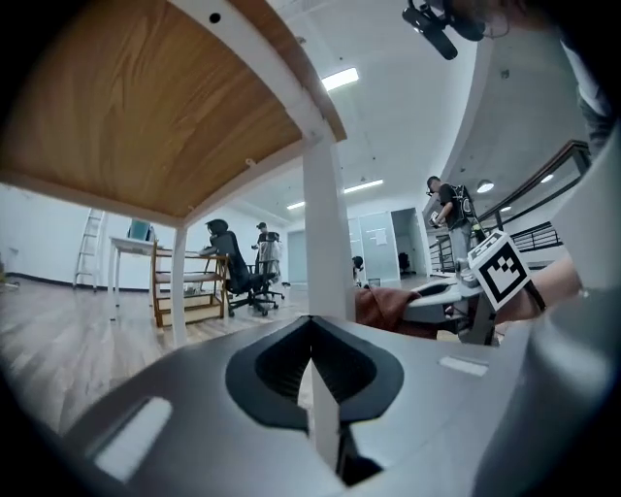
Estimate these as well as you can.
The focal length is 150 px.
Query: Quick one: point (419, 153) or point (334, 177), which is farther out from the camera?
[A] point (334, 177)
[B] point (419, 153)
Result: [B] point (419, 153)
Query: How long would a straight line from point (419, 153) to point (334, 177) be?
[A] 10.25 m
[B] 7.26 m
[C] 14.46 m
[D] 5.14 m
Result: [D] 5.14 m
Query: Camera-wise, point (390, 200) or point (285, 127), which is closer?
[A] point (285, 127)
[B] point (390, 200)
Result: [A] point (285, 127)
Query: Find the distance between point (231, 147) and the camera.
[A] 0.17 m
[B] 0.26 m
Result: [B] 0.26 m
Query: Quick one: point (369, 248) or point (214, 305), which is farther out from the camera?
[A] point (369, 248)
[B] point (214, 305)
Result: [A] point (369, 248)
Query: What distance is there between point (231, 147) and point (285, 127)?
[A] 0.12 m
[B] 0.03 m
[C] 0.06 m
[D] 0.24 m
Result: [A] 0.12 m
